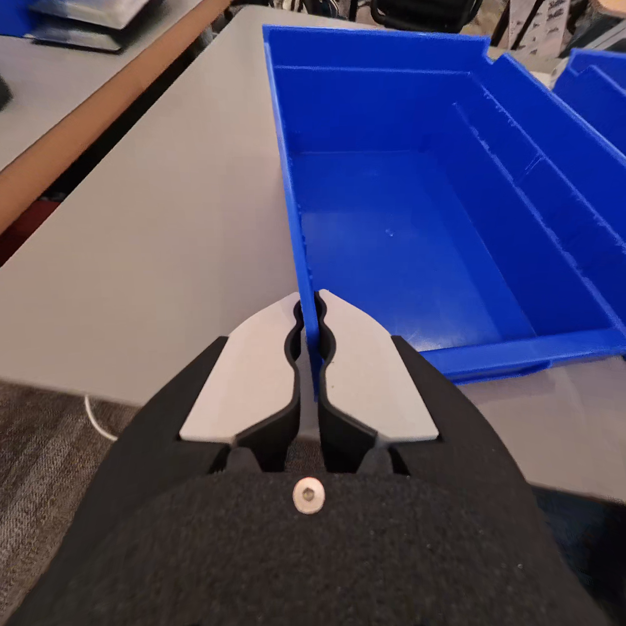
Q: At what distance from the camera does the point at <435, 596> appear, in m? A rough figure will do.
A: 0.04 metres.
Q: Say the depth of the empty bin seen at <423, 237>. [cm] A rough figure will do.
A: 26 centimetres.
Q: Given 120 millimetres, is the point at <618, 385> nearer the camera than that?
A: No.
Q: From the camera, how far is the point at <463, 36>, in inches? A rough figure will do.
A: 9 inches.
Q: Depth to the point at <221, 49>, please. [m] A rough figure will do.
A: 0.42 metres.
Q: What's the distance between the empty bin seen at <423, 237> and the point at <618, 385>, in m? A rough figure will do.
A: 0.19 metres.
